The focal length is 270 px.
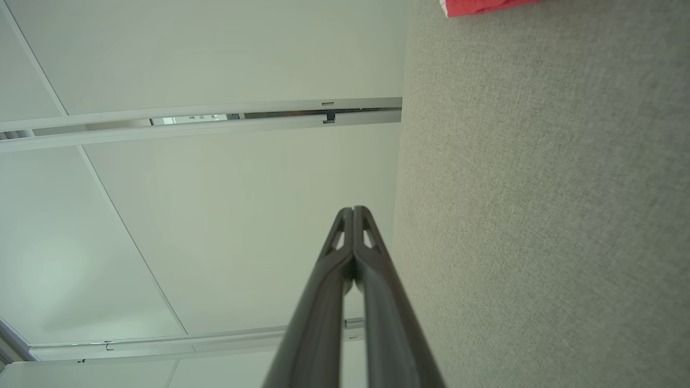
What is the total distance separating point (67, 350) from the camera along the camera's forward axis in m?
1.217

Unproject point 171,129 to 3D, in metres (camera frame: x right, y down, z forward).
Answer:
(-0.525, -0.198, 0.800)

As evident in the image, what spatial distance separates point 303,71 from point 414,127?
0.498 metres

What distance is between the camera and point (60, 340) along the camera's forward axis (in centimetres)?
119.6

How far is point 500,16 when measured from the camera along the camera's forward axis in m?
0.179

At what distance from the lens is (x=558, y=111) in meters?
0.145

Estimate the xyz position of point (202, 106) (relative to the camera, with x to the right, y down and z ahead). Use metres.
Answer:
(-0.413, -0.256, 0.774)

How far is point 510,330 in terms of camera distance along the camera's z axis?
200 mm

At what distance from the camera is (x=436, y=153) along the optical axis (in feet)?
0.969

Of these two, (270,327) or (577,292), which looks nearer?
(577,292)

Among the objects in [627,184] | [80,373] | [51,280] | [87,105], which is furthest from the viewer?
[80,373]

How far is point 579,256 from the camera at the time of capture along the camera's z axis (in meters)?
0.142

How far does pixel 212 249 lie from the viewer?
3.436 ft

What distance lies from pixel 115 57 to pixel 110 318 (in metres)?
1.189

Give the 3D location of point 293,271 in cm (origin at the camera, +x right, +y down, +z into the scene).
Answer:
(-21.3, 33.4, 113.7)

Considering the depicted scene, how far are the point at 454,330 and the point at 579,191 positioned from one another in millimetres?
212

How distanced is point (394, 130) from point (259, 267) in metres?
0.773

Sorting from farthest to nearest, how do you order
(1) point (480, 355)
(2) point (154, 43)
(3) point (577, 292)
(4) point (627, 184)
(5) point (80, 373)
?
(5) point (80, 373) → (2) point (154, 43) → (1) point (480, 355) → (3) point (577, 292) → (4) point (627, 184)

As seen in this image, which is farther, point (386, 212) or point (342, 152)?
point (386, 212)

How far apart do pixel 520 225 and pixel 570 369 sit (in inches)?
3.59

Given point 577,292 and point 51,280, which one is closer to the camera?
point 577,292

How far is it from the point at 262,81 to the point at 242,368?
1.232 metres

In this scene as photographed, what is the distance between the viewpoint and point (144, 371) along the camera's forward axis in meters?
1.222
